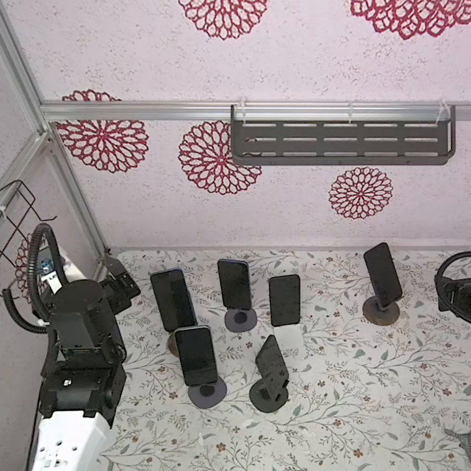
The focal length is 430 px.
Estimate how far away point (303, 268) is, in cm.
120.3
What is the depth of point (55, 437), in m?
0.470
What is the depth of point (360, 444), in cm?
88.5
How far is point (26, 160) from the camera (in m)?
0.897
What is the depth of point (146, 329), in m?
1.067
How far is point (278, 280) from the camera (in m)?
0.960
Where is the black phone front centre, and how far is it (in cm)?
(272, 364), 87.5 cm
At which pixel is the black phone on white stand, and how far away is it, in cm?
(283, 286), 96.0 cm
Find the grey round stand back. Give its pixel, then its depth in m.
(239, 321), 1.084 m
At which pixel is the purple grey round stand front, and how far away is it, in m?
(205, 396), 0.952 m
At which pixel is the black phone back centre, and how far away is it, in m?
(236, 287), 0.996 m
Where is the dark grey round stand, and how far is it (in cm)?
(268, 396), 88.6 cm
